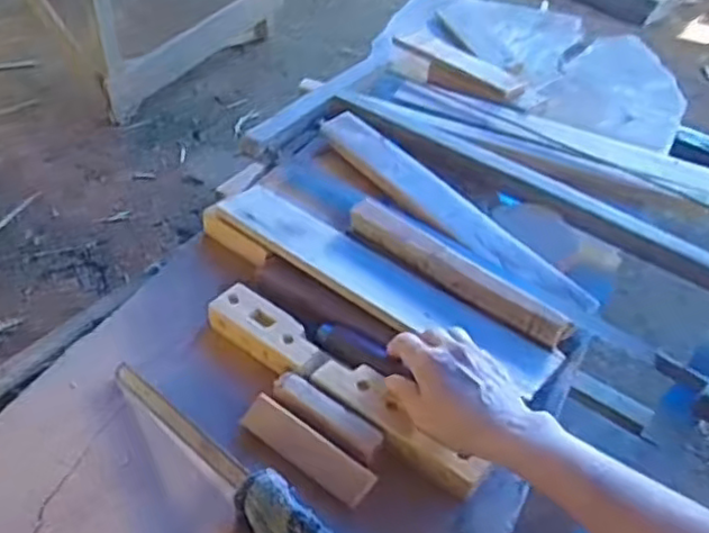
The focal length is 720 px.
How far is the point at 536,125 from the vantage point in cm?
98.7

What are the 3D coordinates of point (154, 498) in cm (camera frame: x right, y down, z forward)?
(-16.1, 18.7, 55.4)

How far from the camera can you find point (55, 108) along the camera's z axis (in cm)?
221.6

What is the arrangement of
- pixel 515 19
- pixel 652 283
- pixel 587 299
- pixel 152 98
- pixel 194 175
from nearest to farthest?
1. pixel 587 299
2. pixel 652 283
3. pixel 515 19
4. pixel 194 175
5. pixel 152 98

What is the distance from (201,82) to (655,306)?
2.017 m

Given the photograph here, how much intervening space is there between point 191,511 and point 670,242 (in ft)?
1.801

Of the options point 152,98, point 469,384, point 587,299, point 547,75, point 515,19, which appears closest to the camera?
point 469,384

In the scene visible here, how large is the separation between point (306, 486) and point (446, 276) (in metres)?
0.263

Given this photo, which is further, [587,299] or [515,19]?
[515,19]

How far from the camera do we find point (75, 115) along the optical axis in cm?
221.6

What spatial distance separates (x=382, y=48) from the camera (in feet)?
3.744

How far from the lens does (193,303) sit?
2.357ft

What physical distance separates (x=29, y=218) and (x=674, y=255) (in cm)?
161.4

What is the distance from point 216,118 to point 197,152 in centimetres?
20.4

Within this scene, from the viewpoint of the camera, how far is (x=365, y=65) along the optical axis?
1.029 meters

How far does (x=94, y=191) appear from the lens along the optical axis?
1.980 metres

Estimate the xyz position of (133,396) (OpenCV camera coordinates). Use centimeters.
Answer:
(-19.8, 11.6, 61.6)

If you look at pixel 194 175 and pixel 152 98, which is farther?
pixel 152 98

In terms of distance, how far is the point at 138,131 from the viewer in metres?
2.210

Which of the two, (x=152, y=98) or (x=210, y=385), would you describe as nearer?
(x=210, y=385)

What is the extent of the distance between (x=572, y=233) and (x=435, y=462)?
356 millimetres

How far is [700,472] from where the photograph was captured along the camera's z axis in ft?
4.730

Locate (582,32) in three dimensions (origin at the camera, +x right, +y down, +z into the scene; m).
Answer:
(0.361, -0.378, 1.260)
